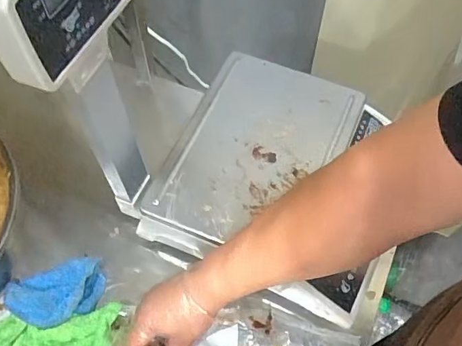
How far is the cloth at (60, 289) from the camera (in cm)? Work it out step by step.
Edges: (5, 309), (104, 271)
Actual size ≈ 14.5 cm
Size in pixels = √((104 − 5)² + (309 − 271)²) = 106 px
Focal length ≈ 440 px
Depth = focal length × actual size ÷ size in pixels = 440 × 14.5 ÷ 106 = 60.2 cm
